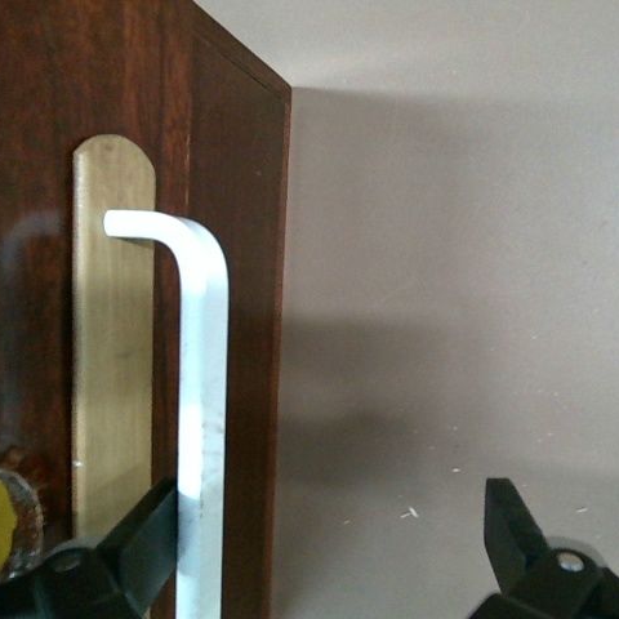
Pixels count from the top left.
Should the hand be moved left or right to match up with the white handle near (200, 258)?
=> Left.
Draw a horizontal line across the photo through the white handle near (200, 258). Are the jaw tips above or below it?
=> Below.
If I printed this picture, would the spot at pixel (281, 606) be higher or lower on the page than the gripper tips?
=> Lower.
